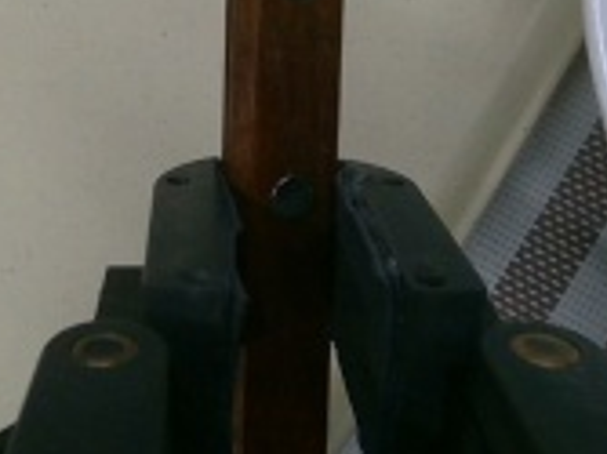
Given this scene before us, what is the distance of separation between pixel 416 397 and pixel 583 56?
4.24 inches

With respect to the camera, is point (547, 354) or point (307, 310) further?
point (307, 310)

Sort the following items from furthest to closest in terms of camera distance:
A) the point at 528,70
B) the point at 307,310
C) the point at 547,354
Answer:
the point at 528,70 → the point at 307,310 → the point at 547,354

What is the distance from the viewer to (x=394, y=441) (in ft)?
0.261

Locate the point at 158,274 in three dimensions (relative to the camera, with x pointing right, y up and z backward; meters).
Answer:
(-0.014, -0.004, -0.075)

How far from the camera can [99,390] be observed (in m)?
0.064

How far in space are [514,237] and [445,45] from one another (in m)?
0.041

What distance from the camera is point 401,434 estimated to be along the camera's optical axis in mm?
79

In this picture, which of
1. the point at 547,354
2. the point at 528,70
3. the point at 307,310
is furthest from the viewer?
the point at 528,70

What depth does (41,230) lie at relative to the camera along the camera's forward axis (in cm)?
16.5

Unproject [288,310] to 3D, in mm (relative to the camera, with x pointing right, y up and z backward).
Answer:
(-2, -10, -94)

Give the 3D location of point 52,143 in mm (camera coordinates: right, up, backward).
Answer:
(-55, 18, -167)

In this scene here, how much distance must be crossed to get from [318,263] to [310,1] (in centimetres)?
3.0

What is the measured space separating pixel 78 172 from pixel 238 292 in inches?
3.92

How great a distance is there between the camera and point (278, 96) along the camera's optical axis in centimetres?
8.9

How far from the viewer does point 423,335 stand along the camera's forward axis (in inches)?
3.02

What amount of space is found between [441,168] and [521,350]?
0.282 ft

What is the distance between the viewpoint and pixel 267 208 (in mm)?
91

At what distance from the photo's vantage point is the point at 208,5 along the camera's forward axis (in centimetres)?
16.8

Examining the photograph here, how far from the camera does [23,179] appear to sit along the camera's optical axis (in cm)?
16.7

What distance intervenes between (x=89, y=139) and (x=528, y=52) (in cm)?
9.1

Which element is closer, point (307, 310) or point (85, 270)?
point (307, 310)

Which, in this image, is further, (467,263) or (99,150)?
(99,150)
